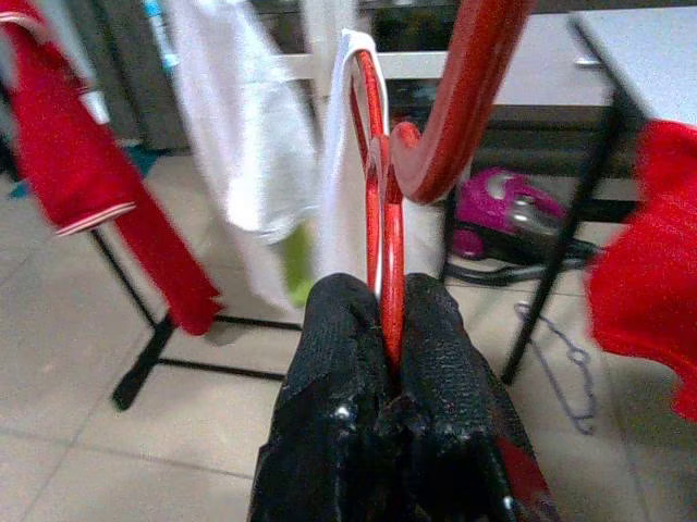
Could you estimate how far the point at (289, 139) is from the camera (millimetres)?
From the lens, the point at (289, 139) is about 478mm away.
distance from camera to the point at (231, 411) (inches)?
The camera sees the point at (231, 411) at a depth of 36.7in.
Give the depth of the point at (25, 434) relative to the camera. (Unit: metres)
The camera sees the point at (25, 434) at a depth of 0.964m.
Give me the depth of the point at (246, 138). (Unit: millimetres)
Measured from the camera, the point at (246, 138) is 473mm away.
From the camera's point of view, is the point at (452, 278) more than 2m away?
No
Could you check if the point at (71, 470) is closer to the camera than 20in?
No
